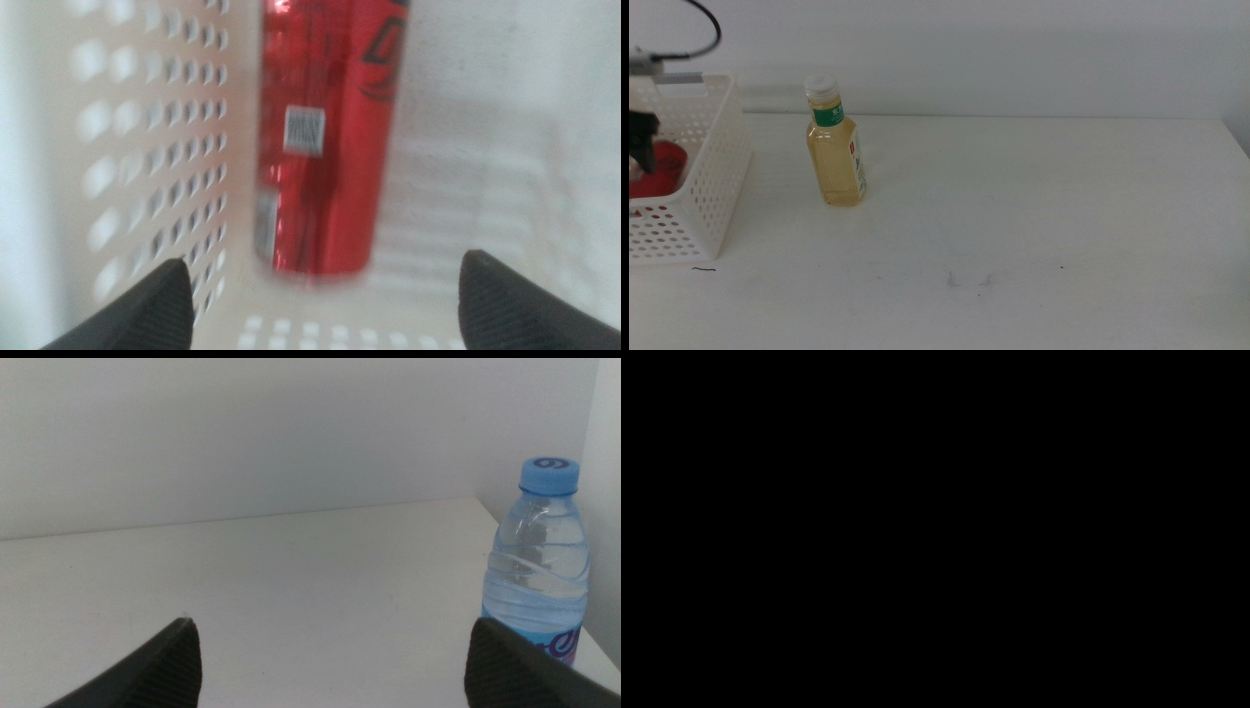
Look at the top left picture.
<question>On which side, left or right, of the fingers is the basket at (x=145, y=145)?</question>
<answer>Pretty sure it's left.</answer>
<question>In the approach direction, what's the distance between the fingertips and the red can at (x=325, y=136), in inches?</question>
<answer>3.1 in ahead.</answer>
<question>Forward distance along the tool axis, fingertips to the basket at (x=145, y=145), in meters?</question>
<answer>Roughly 0.048 m.</answer>
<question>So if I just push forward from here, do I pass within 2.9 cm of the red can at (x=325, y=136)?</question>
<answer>Yes.</answer>
